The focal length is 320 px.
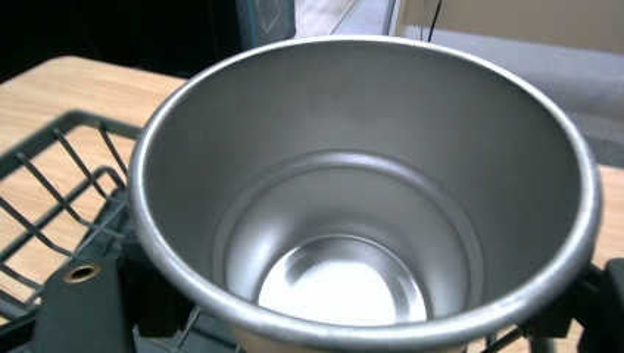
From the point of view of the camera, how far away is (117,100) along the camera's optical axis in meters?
0.363

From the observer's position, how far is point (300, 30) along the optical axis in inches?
81.86

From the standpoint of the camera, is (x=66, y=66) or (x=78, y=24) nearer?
(x=66, y=66)

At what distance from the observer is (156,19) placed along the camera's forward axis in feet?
4.004

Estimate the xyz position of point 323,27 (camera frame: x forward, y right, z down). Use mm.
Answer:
(2119, 77, -990)

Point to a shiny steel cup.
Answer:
[368,221]

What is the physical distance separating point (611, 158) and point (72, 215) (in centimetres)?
173.3

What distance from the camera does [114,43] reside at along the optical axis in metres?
1.219

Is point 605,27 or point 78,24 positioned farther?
point 605,27

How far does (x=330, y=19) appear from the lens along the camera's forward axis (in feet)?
7.221

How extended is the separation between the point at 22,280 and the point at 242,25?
1.309 metres

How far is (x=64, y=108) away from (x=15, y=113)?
0.047m

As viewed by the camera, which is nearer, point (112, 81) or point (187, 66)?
point (112, 81)

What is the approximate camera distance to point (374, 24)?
2.148 m

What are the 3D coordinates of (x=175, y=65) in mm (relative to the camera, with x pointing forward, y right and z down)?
(1354, -576, -471)

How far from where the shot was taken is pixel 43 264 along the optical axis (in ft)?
0.726

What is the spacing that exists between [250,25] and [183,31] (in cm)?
28.2

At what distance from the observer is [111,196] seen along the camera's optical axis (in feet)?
0.681
